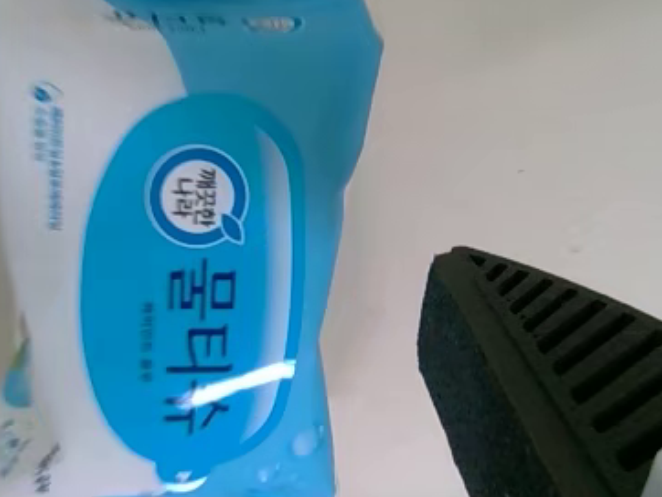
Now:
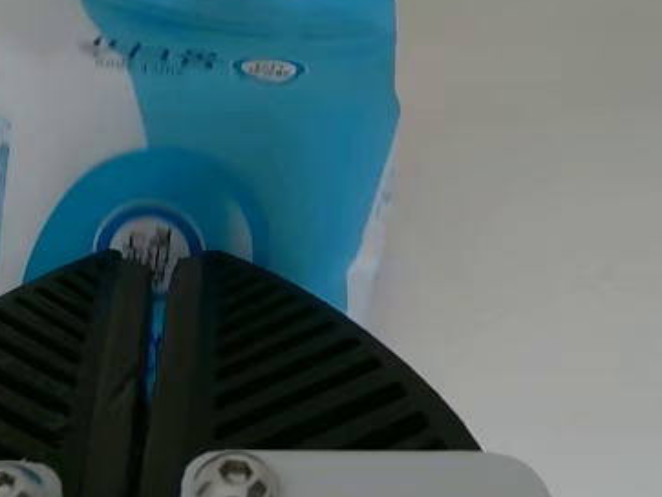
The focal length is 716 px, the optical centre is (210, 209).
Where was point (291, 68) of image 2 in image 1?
[289, 21]
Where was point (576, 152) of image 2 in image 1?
[491, 76]
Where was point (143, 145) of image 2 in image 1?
[183, 93]
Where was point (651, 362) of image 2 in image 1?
[560, 239]
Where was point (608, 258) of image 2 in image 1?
[521, 159]
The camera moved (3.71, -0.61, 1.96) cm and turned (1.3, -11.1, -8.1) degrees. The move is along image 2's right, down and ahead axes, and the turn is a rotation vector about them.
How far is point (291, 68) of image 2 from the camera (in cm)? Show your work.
Same point in image 1: (289, 21)
Lens distortion: small
Without the rotation = (289, 21) rotated by (-1.3, 11.1, 8.1) degrees = (459, 54)
Parallax in x = 459 - 291 = 168 px
Pixels from centre = 459 - 210 = 249 px
Depth = (focal length * move right - pixels from centre * move ahead) / parallax = (716 * 3.71 - 249 * 1.96) / 168 = (2656.36 - 488.04) / 168 = 2168.32 / 168 = 12.9 cm
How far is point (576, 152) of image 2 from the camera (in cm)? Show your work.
Same point in image 1: (491, 76)
Lens distortion: small
Without the rotation = (491, 76) rotated by (-1.3, 11.1, 8.1) degrees = (682, 135)
Parallax in x = 682 - 576 = 106 px
Pixels from centre = 682 - 210 = 472 px
Depth = (focal length * move right - pixels from centre * move ahead) / parallax = (716 * 3.71 - 472 * 1.96) / 106 = (2656.36 - 925.12) / 106 = 1731.24 / 106 = 16.3 cm
